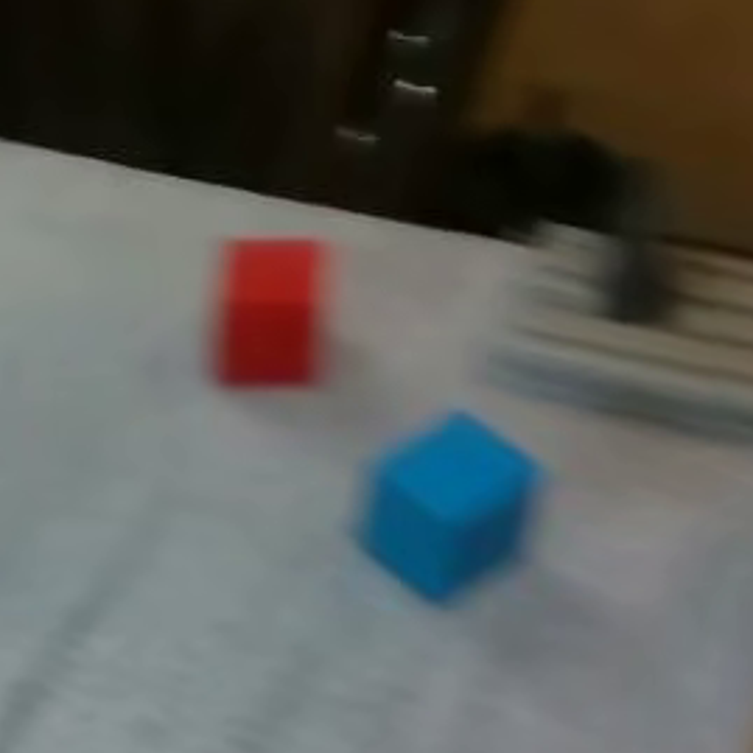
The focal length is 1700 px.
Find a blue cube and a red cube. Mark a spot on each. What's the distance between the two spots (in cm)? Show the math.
Blue cube: pixel (446, 502), depth ~ 47.2 cm
Red cube: pixel (267, 312), depth ~ 53.4 cm
Gap in the image plane ~ 7.8 cm
Depth gap = 53.4 - 47.2 = 6.2 cm
Distance = sqrt(gap in the image plane**2 + depth gap**2) = sqrt(7.8**2 + 6.2**2) = 10.0 cm
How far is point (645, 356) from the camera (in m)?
0.549
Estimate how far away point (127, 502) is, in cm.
50.0
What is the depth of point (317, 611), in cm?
48.4
